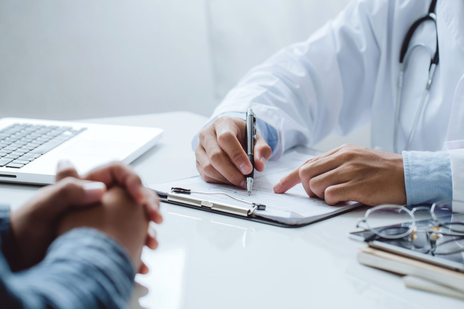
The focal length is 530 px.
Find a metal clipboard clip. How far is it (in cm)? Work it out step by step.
Pixel: (211, 204)
Endpoints: (167, 193), (265, 209)
Size in pixels = sqrt((265 - 167)^2 + (209 - 193)^2) = 99 px
True size ≈ 13.4 cm
Distance from the camera = focal length * true size / size in pixels = 530 * 13.4 / 99 = 71.7 cm
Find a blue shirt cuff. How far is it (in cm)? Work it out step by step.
Pixel: (427, 176)
Endpoints: (422, 151), (432, 202)
Size in pixels = sqrt((432 - 422)^2 + (202 - 151)^2) = 52 px
True size ≈ 7.1 cm
Distance from the camera = focal length * true size / size in pixels = 530 * 7.1 / 52 = 72.4 cm
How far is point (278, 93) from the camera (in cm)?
108.8
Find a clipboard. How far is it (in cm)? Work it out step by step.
Pixel: (239, 207)
Endpoints: (151, 189), (361, 206)
Size in pixels = sqrt((361 - 151)^2 + (206 - 189)^2) = 211 px
True size ≈ 28.3 cm
Distance from the camera = focal length * true size / size in pixels = 530 * 28.3 / 211 = 71.1 cm
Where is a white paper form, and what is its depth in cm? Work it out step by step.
Pixel: (265, 193)
Endpoints: (150, 185), (355, 203)
Size in pixels = sqrt((355 - 150)^2 + (203 - 185)^2) = 206 px
True size ≈ 29.1 cm
Distance from the camera = focal length * true size / size in pixels = 530 * 29.1 / 206 = 74.9 cm
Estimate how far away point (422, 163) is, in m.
0.74
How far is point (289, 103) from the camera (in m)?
1.09
